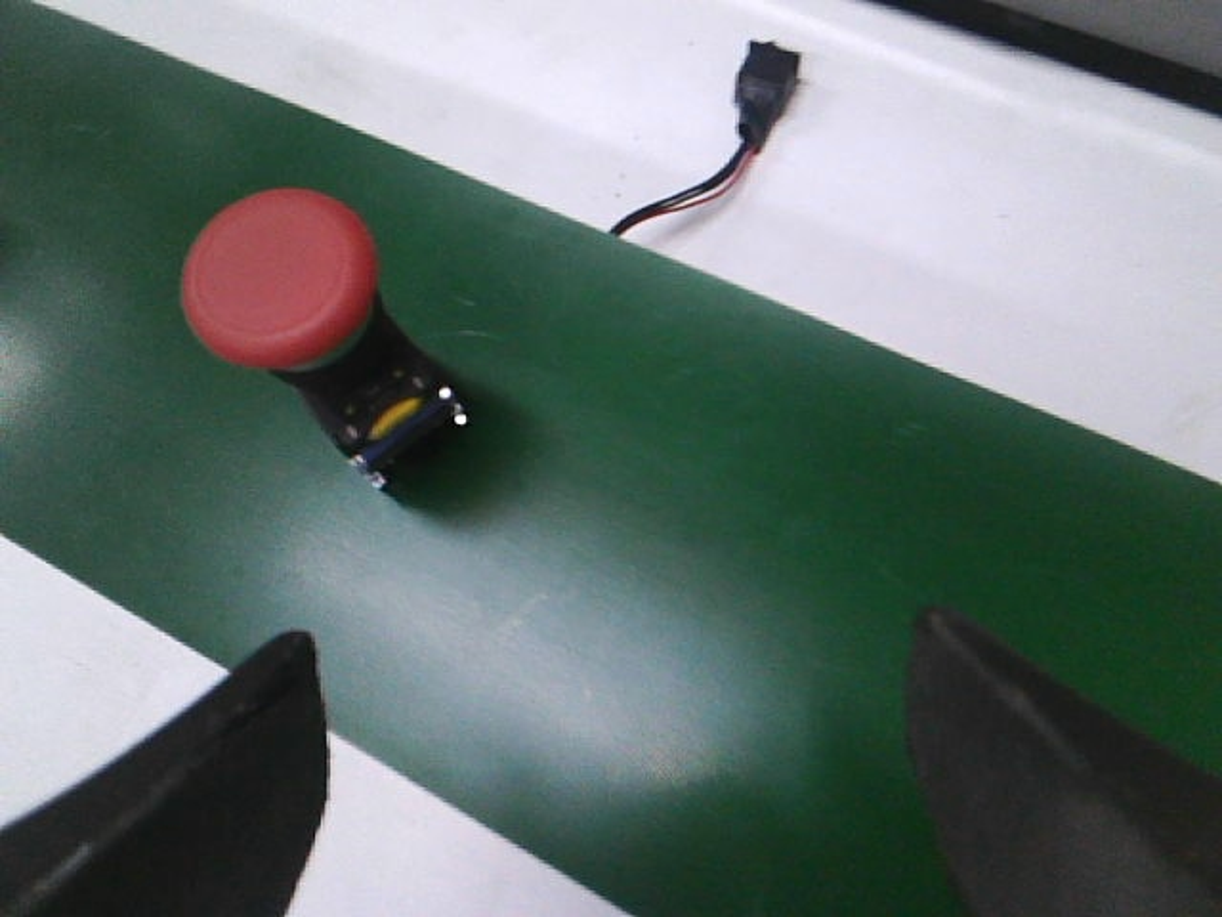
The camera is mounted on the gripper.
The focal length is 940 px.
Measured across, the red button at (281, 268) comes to 3 cm.
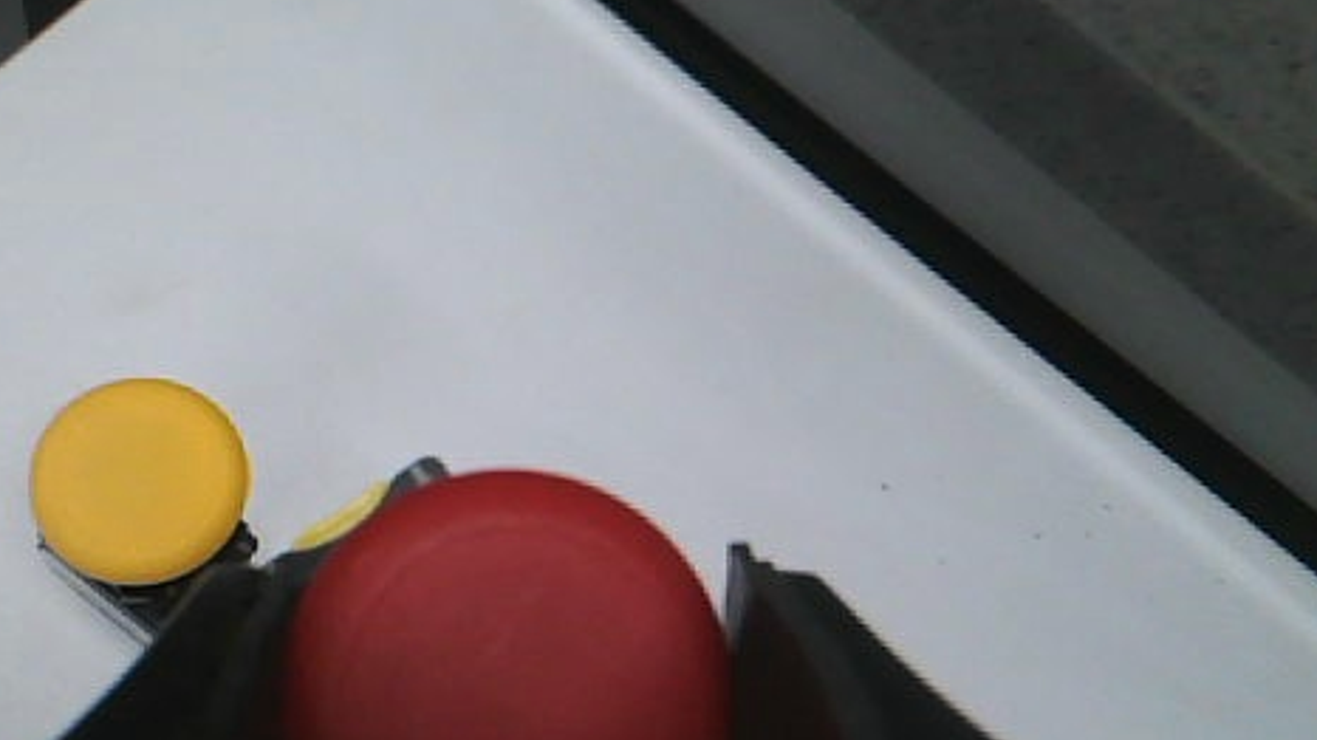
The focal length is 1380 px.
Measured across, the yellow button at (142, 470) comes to 4 cm.
